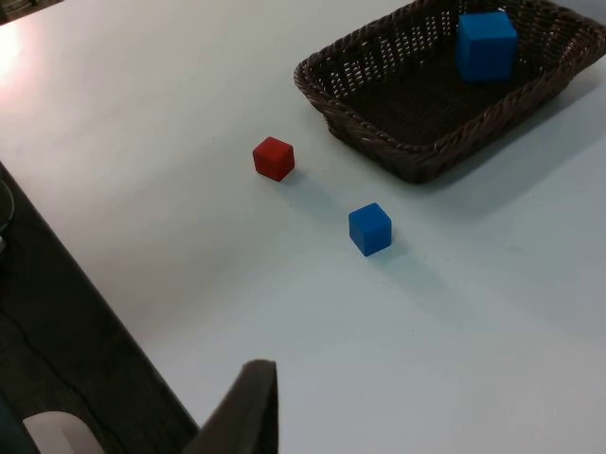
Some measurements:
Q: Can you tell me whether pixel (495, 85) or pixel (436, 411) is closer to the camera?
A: pixel (436, 411)
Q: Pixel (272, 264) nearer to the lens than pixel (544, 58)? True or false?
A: true
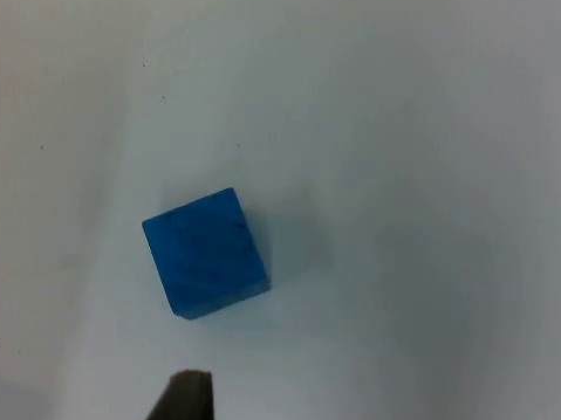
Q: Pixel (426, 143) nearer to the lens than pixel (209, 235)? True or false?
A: false
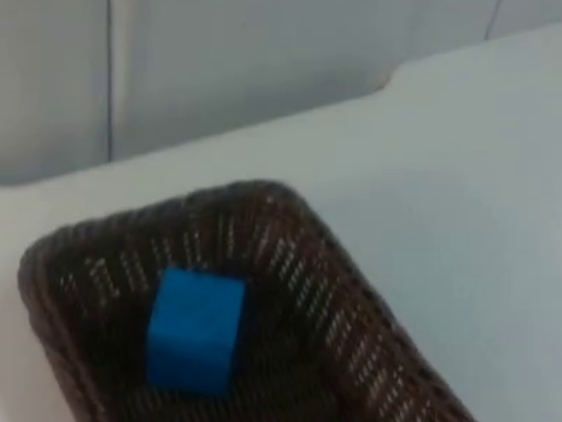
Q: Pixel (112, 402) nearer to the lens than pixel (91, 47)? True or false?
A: true
